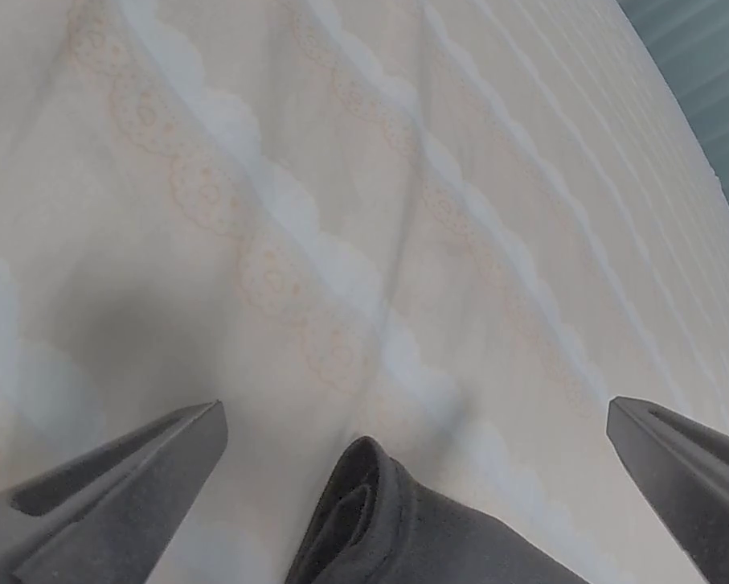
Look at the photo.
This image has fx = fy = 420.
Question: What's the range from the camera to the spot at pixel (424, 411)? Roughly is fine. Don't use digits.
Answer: Five inches

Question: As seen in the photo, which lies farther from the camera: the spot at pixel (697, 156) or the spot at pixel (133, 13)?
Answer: The spot at pixel (697, 156)

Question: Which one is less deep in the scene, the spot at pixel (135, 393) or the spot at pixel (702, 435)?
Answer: The spot at pixel (702, 435)

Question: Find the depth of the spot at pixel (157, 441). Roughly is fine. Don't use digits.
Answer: Three inches

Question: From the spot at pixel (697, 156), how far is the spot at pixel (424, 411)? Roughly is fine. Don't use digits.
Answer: Thirty-seven inches

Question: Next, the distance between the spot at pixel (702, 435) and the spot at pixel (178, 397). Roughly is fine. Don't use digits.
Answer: Four inches

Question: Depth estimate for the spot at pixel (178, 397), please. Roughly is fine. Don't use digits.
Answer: Four inches

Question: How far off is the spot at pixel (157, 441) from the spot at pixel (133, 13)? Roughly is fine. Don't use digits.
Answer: Five inches

